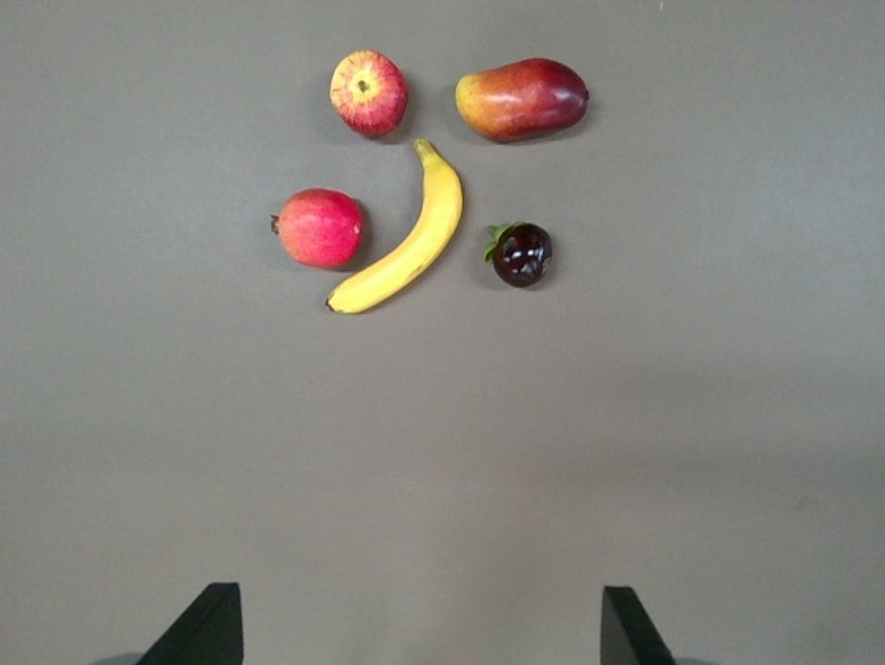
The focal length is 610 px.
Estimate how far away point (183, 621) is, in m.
0.13
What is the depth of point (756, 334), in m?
0.63
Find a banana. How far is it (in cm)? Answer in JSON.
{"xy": [371, 285], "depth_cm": 60.9}
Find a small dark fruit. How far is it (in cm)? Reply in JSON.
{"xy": [519, 251], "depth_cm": 57.9}
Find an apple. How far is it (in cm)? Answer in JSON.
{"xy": [368, 93], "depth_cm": 54.9}
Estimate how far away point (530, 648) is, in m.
0.71
